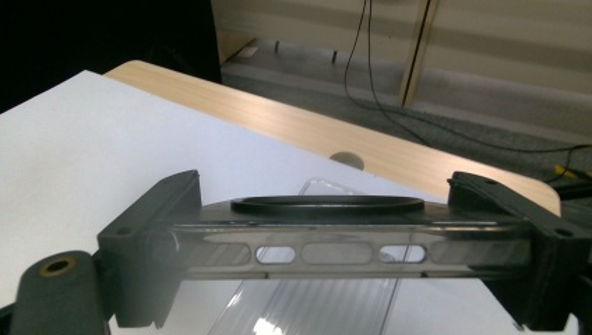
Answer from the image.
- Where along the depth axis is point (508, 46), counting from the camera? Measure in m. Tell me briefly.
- About 1.18 m.
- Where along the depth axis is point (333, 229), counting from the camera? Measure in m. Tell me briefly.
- About 0.07 m.
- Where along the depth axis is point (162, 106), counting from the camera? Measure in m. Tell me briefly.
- About 0.50 m.
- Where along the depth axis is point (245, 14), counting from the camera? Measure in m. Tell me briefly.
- About 1.60 m.
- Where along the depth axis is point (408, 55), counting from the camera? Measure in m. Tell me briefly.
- About 1.37 m.
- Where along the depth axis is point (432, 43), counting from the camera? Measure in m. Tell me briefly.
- About 1.30 m.
